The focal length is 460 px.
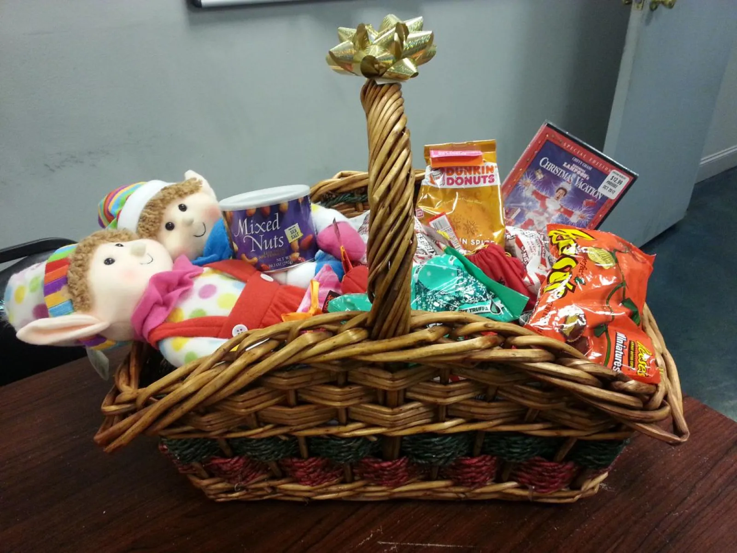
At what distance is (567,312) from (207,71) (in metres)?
0.93

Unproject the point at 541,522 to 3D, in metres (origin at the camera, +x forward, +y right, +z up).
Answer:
(0.48, 0.18, -0.25)

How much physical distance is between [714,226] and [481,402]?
7.34 ft

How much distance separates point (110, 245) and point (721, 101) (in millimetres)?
3038

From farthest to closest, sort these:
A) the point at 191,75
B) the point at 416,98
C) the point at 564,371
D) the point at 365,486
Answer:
the point at 416,98, the point at 191,75, the point at 365,486, the point at 564,371

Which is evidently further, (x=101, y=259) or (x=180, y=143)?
(x=180, y=143)

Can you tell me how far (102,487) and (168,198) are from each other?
1.20 feet

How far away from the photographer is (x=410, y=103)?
4.57 feet

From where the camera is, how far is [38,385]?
0.70 meters

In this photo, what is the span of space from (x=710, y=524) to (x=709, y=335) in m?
1.26

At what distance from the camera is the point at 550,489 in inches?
18.8

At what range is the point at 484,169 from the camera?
0.72m

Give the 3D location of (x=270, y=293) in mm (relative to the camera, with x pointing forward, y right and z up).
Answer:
(568, -120, -21)

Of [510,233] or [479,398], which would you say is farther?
[510,233]

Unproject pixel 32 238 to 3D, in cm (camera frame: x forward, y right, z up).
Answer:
(98, -71, 8)

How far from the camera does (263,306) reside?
55 centimetres

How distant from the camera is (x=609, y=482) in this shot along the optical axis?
1.71 ft

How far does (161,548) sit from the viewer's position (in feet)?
1.54

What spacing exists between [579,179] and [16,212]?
1.07 m

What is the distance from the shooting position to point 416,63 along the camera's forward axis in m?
0.39

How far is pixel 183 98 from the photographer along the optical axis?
1021 millimetres

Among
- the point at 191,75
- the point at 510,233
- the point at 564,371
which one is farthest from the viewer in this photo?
the point at 191,75
